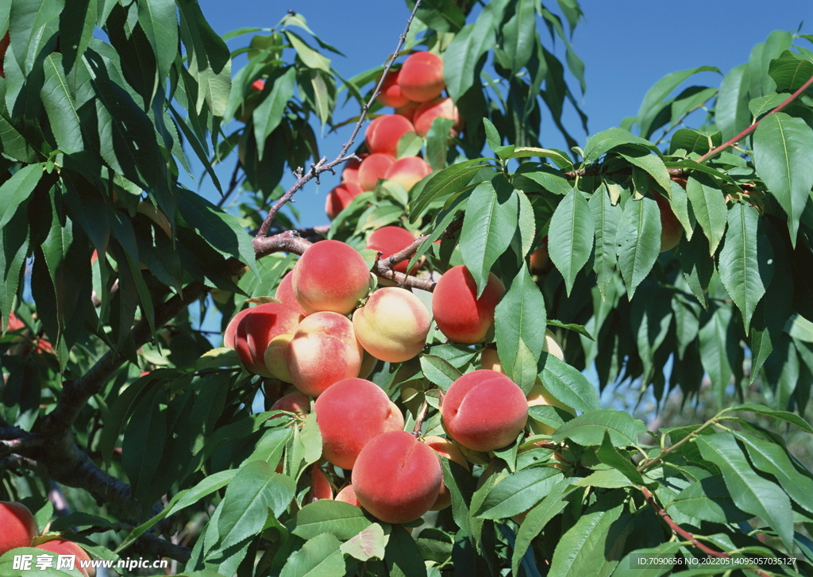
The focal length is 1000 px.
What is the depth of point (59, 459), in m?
1.154
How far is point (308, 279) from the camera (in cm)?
93.5
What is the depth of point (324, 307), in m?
0.953
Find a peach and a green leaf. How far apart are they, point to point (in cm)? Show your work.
Peach: pixel (397, 477), depth ≈ 78.8 cm
Green leaf: pixel (745, 261), depth ≈ 85.4 cm
Gap in the image plane ≈ 34.4 cm
Depth gap = 85.4 − 78.8 = 6.6 cm
Total distance = √(gap in the image plane² + depth gap²) = √(34.4² + 6.6²) = 35.0 cm
